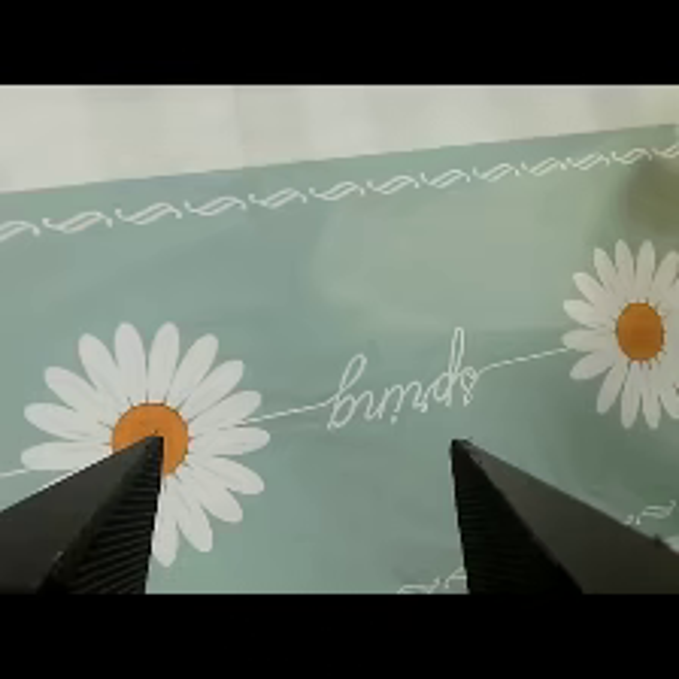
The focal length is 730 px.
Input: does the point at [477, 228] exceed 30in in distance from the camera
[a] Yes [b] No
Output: b
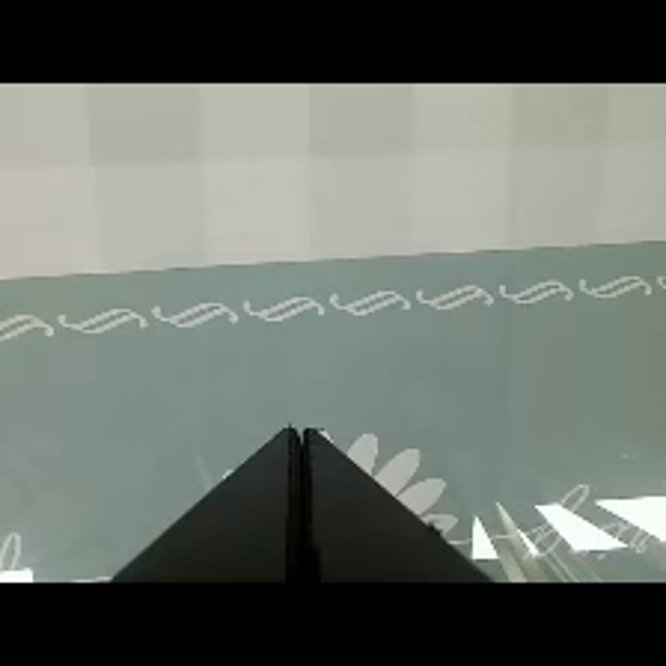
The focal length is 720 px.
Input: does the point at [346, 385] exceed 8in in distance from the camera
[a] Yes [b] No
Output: a
